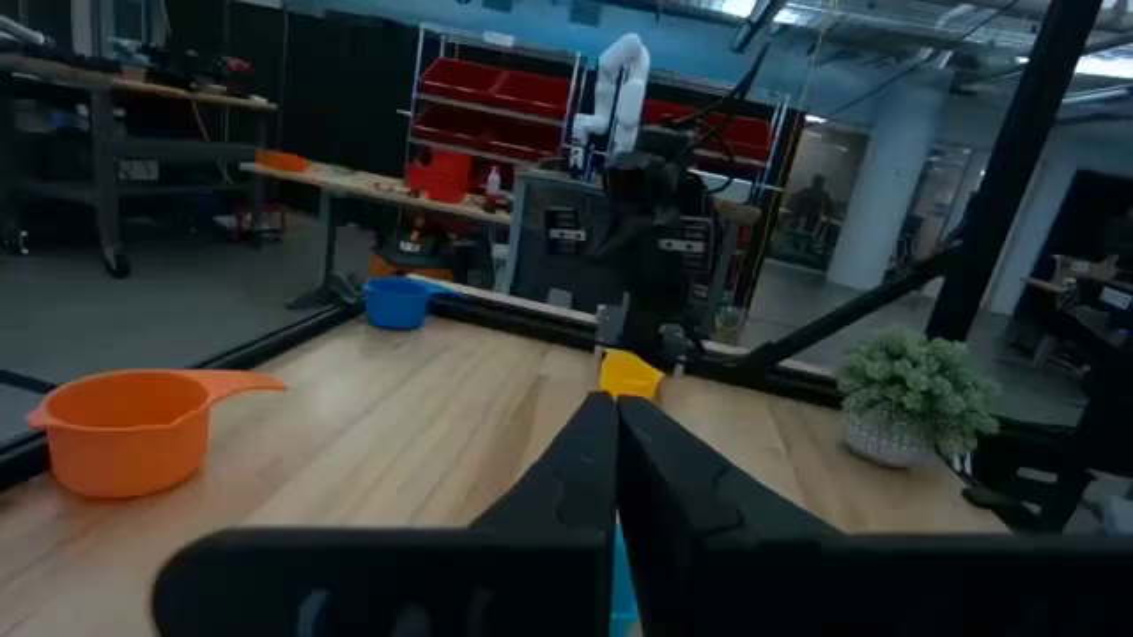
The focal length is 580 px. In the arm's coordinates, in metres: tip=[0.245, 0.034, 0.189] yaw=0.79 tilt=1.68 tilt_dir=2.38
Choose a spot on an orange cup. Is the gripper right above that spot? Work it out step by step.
Orange cup: at (135, 453)
Where the gripper would land: below the picture
Error right in the picture ≈ -0.241 m
Error up in the picture ≈ 0.206 m
Picture right, in the arm's axes = (cos(yaw), sin(yaw)) = (cos(0.79), sin(0.79)) = (0.704, 0.710)
Picture up, in the arm's axes = (-sin(yaw), cos(yaw)) = (-0.710, 0.704)
Move = error right × picture right + error up × picture up = -0.241 × (0.704, 0.710) + 0.206 × (-0.710, 0.704) = (-0.316, -0.026) m
New position = tip + move = (0.245, 0.034) + (-0.316, -0.026) = (-0.071, 0.008) m
Length of the move = √((-0.316)² + (-0.026)²) = 0.317 m
Lined up (within 0.02 m)? 0.317 ≥ 0.02, so no
